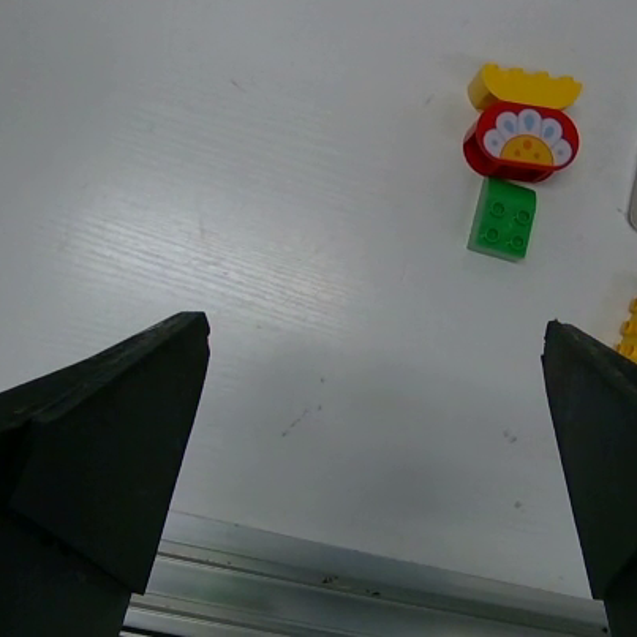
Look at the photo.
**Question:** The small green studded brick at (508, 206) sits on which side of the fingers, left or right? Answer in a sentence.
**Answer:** From the hand's current position, the small green studded brick at (508, 206) is to the right.

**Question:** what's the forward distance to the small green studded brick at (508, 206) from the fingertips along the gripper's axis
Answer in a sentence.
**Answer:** The forward distance from the fingertips along the gripper's axis to the small green studded brick at (508, 206) is 17.9 cm.

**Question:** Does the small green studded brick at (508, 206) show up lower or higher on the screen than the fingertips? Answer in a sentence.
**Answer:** In the photo, the small green studded brick at (508, 206) appears higher than the fingertips.

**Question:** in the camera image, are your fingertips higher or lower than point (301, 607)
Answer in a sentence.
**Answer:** The fingertips are higher in the camera image.

